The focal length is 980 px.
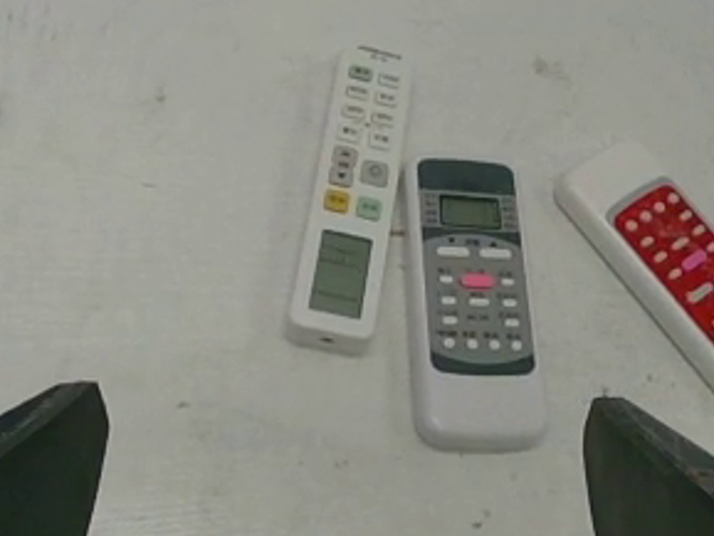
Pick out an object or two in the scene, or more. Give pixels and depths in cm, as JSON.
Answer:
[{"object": "remote control", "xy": [357, 201], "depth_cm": 41.7}]

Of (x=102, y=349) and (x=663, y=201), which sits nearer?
(x=102, y=349)

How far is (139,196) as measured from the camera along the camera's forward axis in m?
0.418

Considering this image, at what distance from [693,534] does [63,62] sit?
39.9 cm

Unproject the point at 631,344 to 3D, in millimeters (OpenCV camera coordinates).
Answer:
(123, 34, 432)

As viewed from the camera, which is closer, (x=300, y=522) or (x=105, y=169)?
(x=300, y=522)

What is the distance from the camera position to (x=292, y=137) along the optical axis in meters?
0.447

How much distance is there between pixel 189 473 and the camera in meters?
0.370

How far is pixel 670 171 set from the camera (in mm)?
480

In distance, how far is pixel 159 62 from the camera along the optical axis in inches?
17.76

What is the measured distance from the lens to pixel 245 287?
1.342 ft

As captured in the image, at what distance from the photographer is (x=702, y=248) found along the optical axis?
44.2cm

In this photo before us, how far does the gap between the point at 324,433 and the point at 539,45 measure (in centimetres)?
23.8

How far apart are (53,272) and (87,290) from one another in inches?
0.62

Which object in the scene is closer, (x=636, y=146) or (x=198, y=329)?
(x=198, y=329)

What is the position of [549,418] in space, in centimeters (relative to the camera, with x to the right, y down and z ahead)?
(8.2, 6.4, 40.8)

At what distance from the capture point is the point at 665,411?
1.379 ft

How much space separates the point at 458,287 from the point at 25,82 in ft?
0.689
